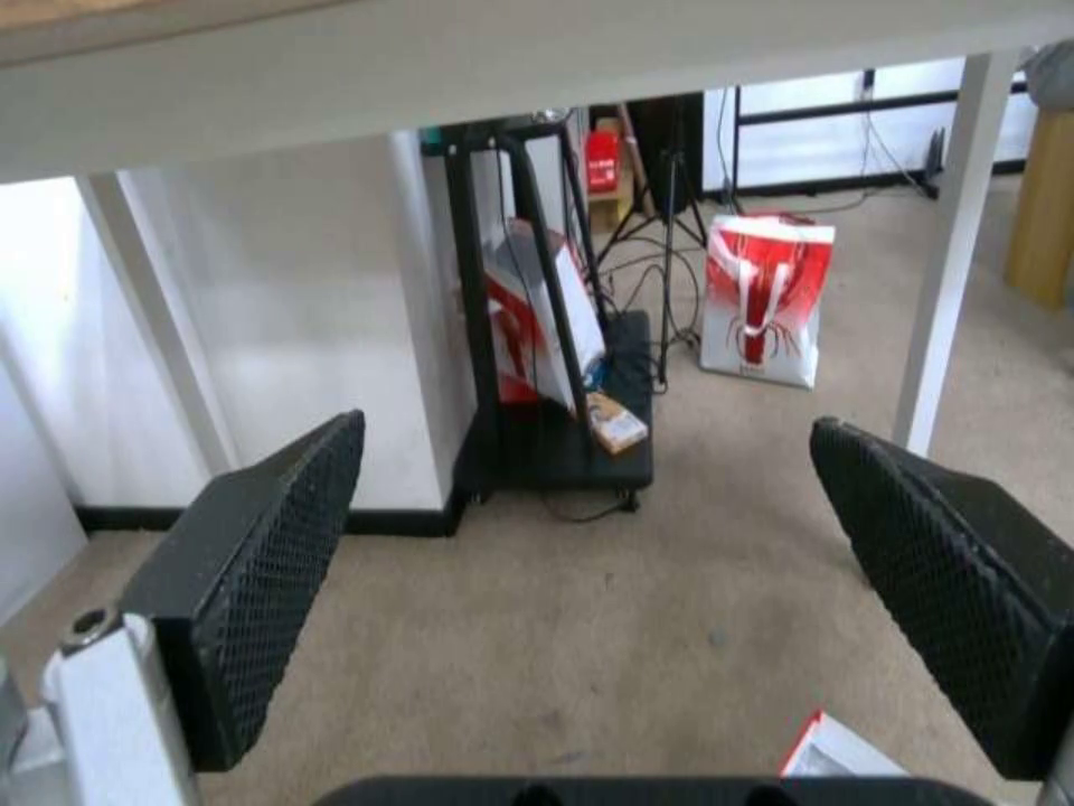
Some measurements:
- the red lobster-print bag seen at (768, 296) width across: 26.9 cm
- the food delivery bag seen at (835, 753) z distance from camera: 43.4 cm
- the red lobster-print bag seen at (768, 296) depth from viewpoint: 130.6 cm
